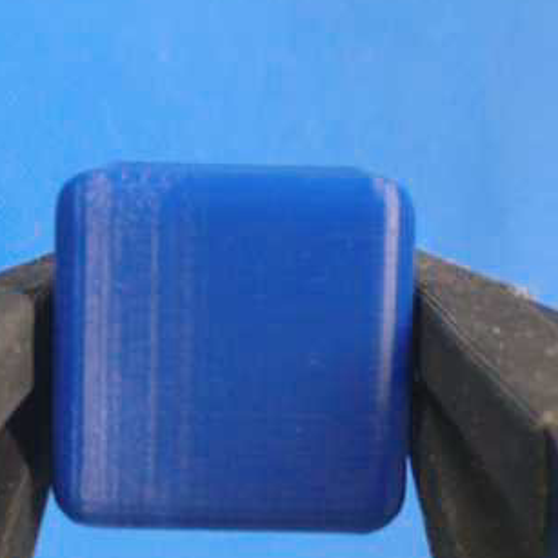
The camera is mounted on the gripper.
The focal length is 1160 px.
- I'm curious how wide the blue block is.
Options: 1.6 in | 0.6 in | 1.0 in
- 1.6 in
